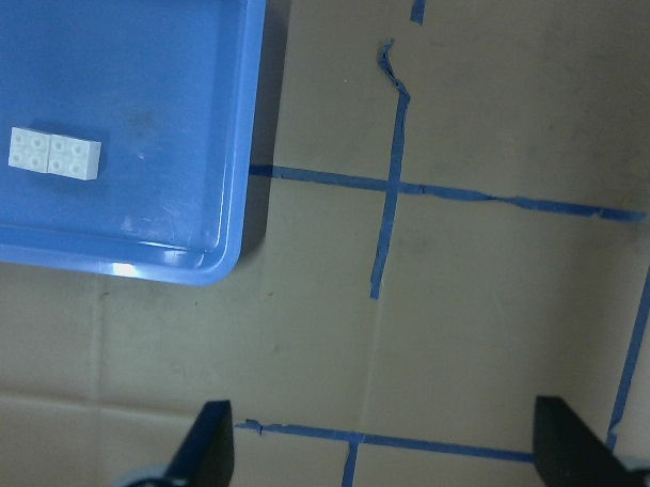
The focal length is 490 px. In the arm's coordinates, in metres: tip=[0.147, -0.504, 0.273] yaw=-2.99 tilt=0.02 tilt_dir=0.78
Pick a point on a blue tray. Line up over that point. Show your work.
Blue tray: at (139, 64)
Spot straight below the gripper: (364, 263)
Gap right in the picture ≈ -0.184 m
Gap up in the picture ≈ 0.172 m
Picture right, in the arm's axes = (cos(yaw), sin(yaw)) = (cos(-2.99), sin(-2.99)) = (-0.989, -0.151)
Picture up, in the arm's axes = (-sin(yaw), cos(yaw)) = (0.151, -0.989)
Move = gap right · picture right + gap up · picture up = -0.184 · (-0.989, -0.151) + 0.172 · (0.151, -0.989) = (0.208, -0.142) m
Target = tip + move = (0.147, -0.504) + (0.208, -0.142) = (0.355, -0.646) m
Distance to move = √(0.208² + (-0.142)²) = 0.252 m
Lined up before the move (within 0.02 m)? 0.252 ≥ 0.02, so no
